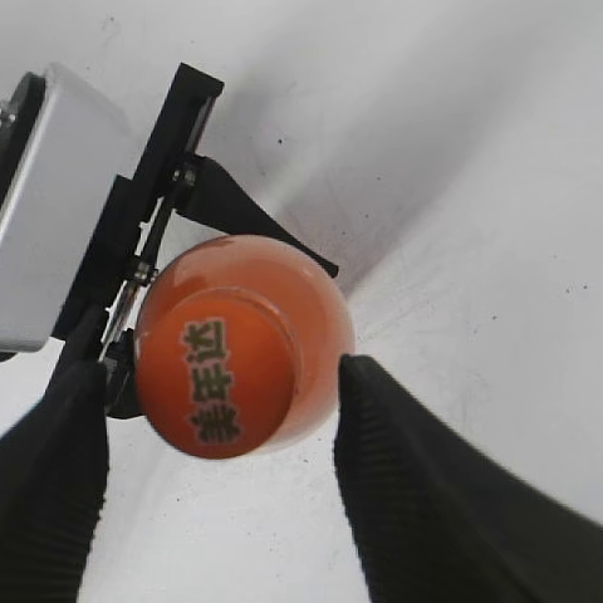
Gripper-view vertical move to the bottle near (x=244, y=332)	up
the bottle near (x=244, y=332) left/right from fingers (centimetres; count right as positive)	+0.4
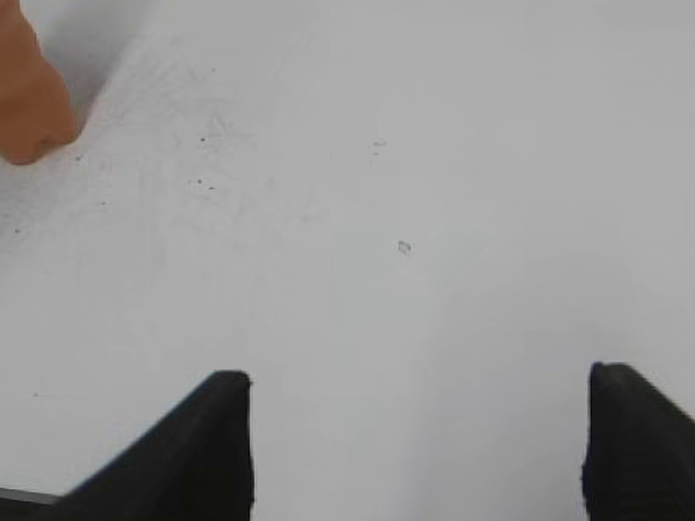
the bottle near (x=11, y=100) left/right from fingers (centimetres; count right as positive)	-22.6
